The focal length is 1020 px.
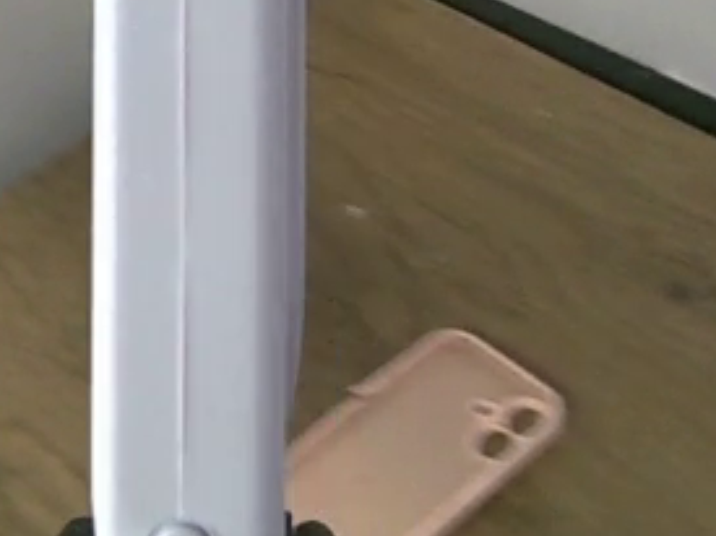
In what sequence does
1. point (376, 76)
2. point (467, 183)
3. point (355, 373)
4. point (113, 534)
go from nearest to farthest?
point (113, 534)
point (355, 373)
point (467, 183)
point (376, 76)

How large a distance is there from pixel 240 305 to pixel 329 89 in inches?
24.62

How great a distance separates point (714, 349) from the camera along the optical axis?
48.5cm

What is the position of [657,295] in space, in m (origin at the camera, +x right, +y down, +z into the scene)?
(0.141, 0.012, 0.512)

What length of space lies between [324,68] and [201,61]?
25.32 inches

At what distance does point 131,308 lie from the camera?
62 millimetres

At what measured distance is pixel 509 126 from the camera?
61.4cm

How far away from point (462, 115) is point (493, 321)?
16.2 cm

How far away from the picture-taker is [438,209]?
0.58m

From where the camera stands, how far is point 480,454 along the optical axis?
46.7 centimetres

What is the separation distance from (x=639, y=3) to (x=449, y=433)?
297 mm

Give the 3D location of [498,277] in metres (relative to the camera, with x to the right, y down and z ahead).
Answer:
(0.070, 0.004, 0.539)

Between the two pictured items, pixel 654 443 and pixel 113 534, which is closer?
pixel 113 534

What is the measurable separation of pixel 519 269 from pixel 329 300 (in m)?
0.10

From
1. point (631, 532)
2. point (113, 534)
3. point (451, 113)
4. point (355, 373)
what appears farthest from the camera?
point (451, 113)

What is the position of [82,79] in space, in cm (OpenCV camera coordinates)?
(-21.3, -14.6, 75.8)

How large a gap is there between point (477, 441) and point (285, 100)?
1.385 feet

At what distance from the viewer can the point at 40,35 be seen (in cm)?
71.7

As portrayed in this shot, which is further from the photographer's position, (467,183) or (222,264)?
(467,183)

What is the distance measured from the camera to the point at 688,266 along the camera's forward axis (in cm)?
51.9

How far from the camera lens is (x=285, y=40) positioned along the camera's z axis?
2.51 inches

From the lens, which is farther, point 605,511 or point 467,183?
point 467,183

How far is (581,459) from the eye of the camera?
0.46 metres
